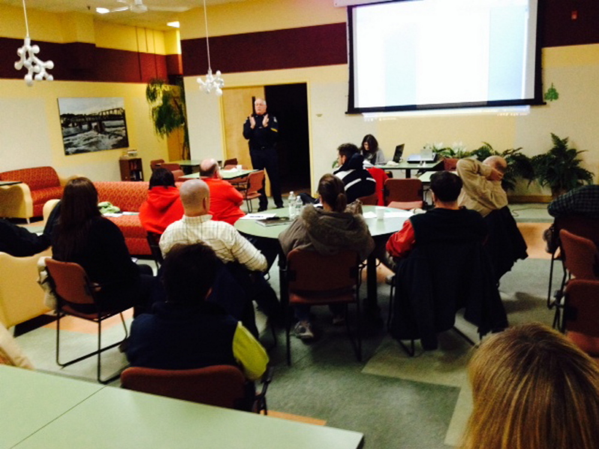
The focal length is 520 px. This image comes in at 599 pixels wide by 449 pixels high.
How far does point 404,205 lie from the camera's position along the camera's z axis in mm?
5996

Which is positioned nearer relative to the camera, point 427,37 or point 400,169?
point 400,169

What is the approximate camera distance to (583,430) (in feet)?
2.33

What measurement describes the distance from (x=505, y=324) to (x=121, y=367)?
2.60 meters

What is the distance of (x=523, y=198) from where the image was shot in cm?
877

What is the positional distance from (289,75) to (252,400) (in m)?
8.51

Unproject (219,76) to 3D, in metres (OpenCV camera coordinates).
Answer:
(-1.32, -2.46, 8.67)

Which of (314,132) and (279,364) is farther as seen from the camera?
(314,132)

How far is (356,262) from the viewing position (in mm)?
3365

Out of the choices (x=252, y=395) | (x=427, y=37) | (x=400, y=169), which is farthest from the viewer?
(x=427, y=37)

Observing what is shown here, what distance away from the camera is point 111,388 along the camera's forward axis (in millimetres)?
1724

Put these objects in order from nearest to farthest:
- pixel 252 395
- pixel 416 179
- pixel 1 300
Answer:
pixel 252 395 → pixel 1 300 → pixel 416 179

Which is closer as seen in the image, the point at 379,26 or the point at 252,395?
the point at 252,395

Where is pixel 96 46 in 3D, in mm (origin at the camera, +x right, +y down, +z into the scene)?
(-4295, -3774, 11062)

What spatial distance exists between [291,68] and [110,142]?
4537 mm

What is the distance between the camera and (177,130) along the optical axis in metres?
13.6

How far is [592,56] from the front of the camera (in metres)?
7.96

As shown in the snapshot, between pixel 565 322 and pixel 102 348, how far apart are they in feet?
10.2

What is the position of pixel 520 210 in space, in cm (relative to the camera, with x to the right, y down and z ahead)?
(344, -22, 812)

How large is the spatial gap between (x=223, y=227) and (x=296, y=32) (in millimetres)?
7193

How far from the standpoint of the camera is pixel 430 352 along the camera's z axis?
3.56 metres

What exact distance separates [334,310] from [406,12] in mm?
6528

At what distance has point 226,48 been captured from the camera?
1016 cm
